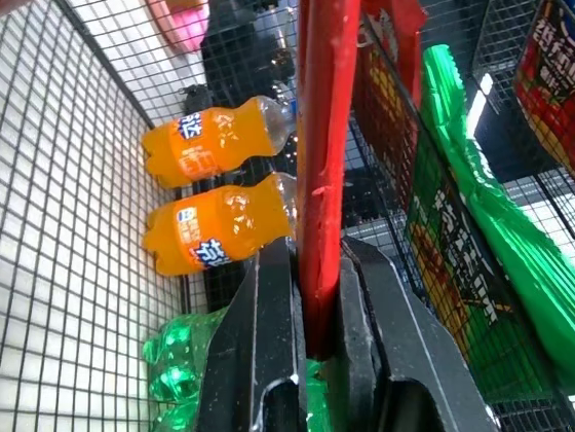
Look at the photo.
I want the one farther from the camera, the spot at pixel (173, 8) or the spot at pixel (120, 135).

the spot at pixel (173, 8)

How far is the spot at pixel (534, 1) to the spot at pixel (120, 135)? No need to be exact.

about 34 cm

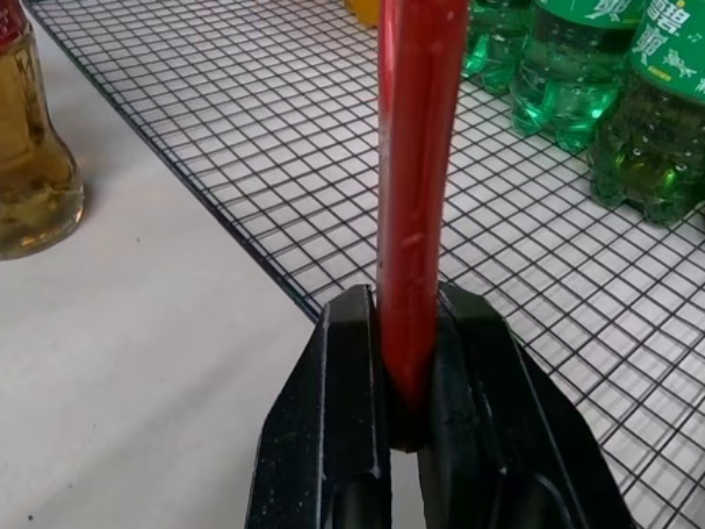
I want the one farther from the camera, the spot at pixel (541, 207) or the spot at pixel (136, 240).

the spot at pixel (541, 207)

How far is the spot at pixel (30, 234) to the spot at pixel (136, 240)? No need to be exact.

about 4 cm

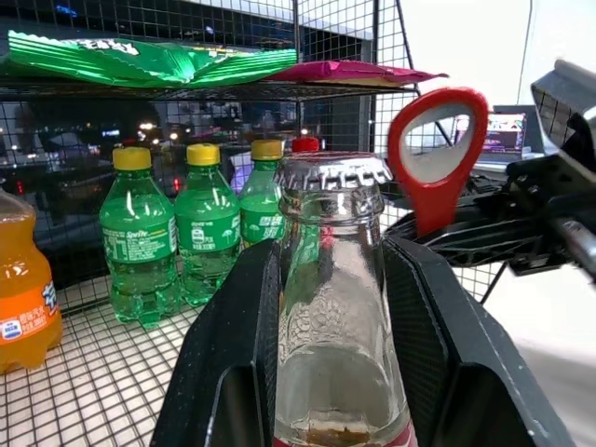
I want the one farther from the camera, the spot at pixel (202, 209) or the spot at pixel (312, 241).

the spot at pixel (202, 209)

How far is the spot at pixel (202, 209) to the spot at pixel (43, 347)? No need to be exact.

about 17 cm

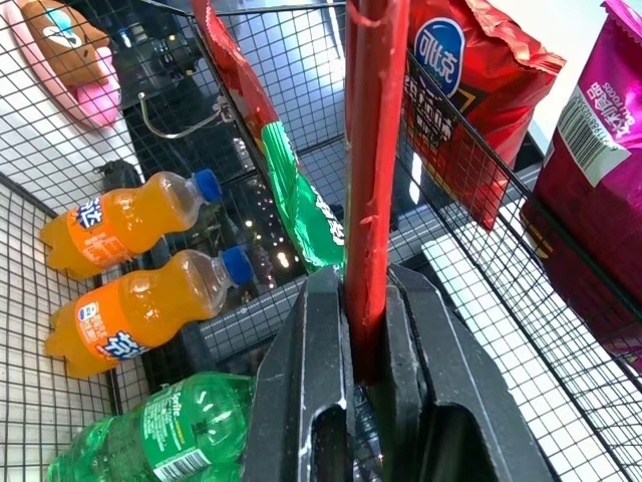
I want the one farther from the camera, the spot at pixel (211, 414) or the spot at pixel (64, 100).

the spot at pixel (64, 100)

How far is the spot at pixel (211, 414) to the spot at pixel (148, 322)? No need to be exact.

about 9 cm

